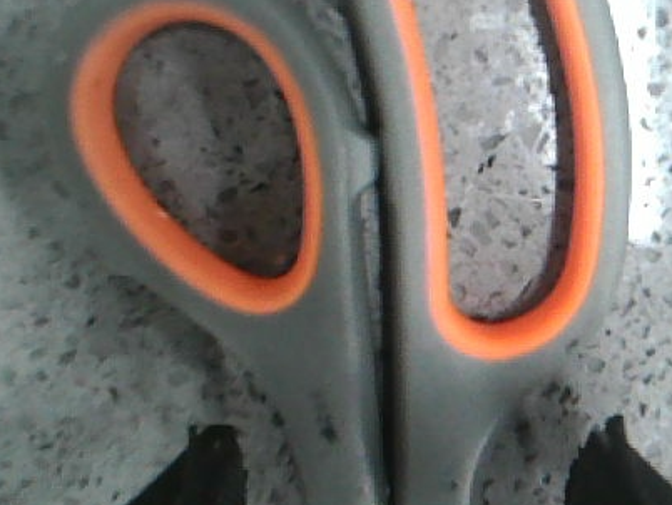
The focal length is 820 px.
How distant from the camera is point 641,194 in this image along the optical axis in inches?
4.70

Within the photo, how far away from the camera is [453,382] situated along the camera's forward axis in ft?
0.385

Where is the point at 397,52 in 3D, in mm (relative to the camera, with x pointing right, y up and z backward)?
(8, 27, -110)

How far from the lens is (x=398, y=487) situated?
0.406ft

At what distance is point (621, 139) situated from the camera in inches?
4.42

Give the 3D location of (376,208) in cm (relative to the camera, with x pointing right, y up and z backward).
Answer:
(0.6, 0.7, -12.1)

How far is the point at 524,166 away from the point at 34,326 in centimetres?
7.8

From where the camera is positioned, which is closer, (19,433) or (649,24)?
(649,24)

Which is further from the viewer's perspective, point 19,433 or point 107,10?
point 19,433

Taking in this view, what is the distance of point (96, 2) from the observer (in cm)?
11.4

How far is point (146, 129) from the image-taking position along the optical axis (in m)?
0.123

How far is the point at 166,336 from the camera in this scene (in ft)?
0.428

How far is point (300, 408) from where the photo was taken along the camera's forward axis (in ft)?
0.395

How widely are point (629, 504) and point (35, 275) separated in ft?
0.297

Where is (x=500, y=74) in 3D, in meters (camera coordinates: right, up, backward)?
(0.024, 0.026, -0.117)

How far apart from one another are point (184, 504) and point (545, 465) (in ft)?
0.212

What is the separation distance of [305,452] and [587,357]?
4.6cm

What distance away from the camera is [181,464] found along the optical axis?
0.332ft

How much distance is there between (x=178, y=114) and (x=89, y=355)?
1.58 inches

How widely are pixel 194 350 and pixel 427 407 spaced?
0.038m
